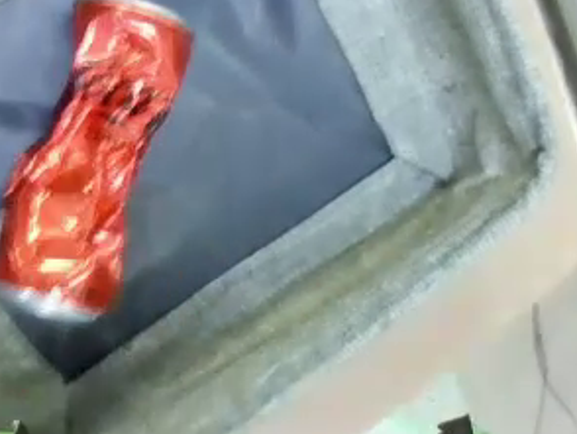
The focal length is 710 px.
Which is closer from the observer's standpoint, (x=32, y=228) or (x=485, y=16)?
(x=32, y=228)

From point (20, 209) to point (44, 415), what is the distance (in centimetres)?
10.3

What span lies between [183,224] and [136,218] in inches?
0.89

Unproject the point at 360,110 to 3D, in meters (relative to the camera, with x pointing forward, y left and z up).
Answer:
(0.359, -0.037, 0.054)

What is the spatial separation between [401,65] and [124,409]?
21.6 cm

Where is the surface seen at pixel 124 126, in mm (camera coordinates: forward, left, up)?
(265, 62, 35)

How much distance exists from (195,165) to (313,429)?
6.42 inches

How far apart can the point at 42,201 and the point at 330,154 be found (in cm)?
15.1

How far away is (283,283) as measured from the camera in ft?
1.137

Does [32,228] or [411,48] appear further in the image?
[411,48]

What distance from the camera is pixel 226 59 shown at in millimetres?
326

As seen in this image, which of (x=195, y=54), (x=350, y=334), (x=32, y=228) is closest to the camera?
(x=32, y=228)

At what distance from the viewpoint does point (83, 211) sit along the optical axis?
0.862ft

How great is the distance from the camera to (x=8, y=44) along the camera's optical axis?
11.09 inches

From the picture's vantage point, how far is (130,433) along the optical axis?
28.6 cm

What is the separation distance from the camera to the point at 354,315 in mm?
301

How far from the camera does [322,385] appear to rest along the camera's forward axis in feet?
1.257

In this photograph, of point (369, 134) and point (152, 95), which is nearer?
point (152, 95)

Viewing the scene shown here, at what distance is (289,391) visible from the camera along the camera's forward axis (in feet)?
0.912

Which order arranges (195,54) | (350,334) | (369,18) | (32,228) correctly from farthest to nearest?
1. (369,18)
2. (195,54)
3. (350,334)
4. (32,228)

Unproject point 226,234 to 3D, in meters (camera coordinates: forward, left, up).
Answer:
(0.337, 0.029, -0.008)

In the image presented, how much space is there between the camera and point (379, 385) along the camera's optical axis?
0.398 meters

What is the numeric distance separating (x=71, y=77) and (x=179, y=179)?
0.080m
